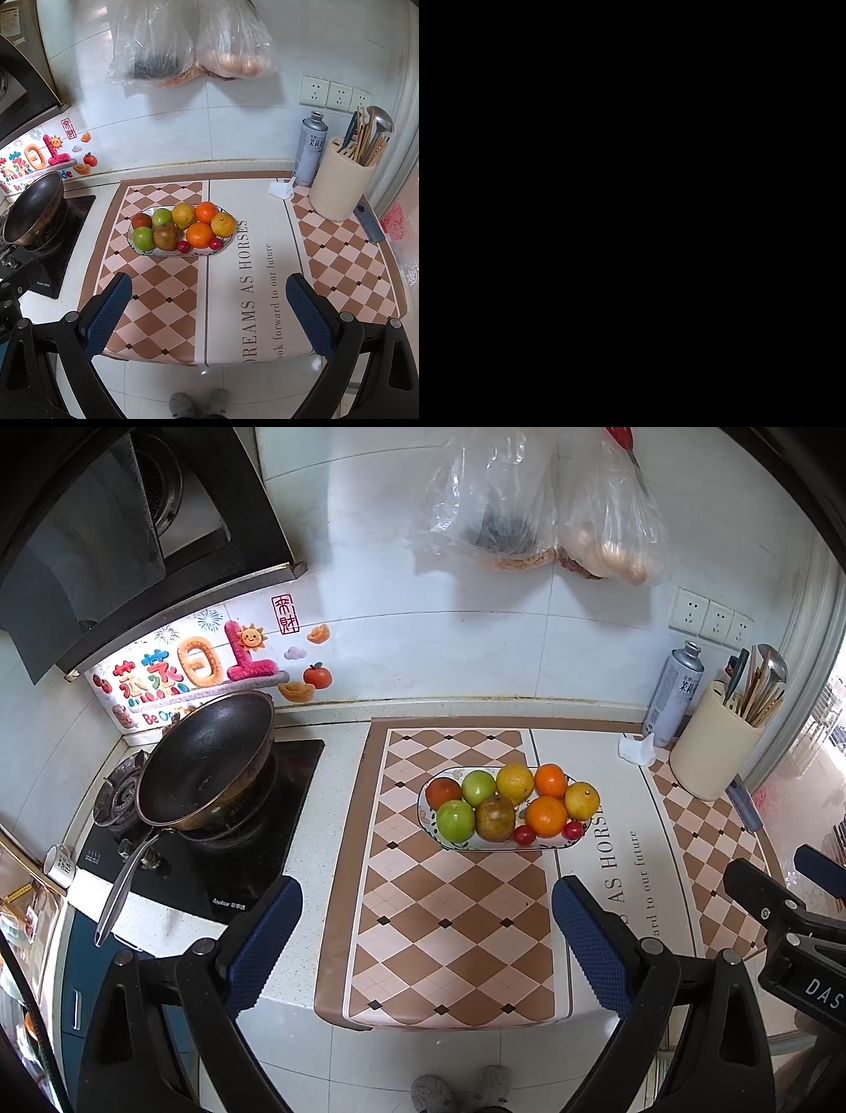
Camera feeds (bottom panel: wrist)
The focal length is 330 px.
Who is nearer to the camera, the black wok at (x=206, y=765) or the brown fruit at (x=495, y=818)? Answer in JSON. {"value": "brown fruit"}
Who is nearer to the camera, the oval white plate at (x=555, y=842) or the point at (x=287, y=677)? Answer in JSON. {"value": "oval white plate at (x=555, y=842)"}
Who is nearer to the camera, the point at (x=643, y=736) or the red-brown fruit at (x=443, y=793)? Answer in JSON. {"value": "red-brown fruit at (x=443, y=793)"}
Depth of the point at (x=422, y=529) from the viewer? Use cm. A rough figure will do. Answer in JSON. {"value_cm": 37}
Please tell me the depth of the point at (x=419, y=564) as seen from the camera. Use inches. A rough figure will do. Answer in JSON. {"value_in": 17}
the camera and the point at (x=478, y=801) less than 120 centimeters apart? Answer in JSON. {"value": true}
